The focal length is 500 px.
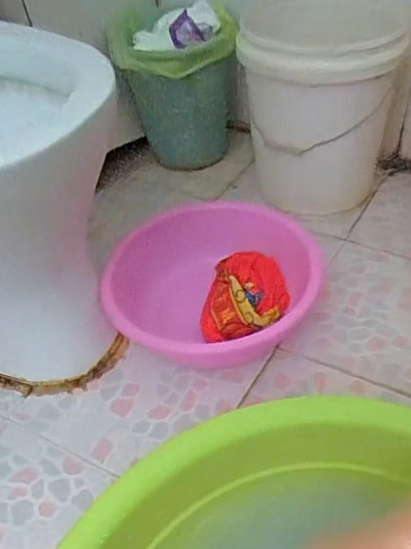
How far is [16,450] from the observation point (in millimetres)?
687

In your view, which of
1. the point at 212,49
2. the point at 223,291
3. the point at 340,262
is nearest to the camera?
the point at 223,291

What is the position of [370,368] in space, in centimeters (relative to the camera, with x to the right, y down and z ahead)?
(25.3, 14.3, 74.0)

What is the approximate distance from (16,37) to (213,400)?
0.503 meters

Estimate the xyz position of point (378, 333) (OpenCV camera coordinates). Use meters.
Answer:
(0.281, 0.095, 0.787)

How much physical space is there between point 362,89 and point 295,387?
0.498m

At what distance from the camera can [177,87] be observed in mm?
1067

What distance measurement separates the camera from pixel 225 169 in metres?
1.181

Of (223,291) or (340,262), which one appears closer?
(223,291)

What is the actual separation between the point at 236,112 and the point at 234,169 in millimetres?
118

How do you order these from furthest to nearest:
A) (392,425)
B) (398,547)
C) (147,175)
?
(147,175) → (392,425) → (398,547)

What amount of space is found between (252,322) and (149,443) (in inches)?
9.31

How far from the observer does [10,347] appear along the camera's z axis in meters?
0.759

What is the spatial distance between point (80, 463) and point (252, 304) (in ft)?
1.117

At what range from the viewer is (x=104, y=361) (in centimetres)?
79.8

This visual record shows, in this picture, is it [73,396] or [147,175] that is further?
[147,175]

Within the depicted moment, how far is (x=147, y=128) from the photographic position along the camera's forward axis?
113.2cm

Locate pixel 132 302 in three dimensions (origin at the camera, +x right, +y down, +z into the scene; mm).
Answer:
(-133, 54, 948)

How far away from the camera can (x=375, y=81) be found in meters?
0.846

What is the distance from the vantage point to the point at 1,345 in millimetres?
754

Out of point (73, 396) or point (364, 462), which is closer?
point (364, 462)

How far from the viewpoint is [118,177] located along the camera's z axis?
1113 mm

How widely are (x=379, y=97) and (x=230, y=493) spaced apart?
0.720 m
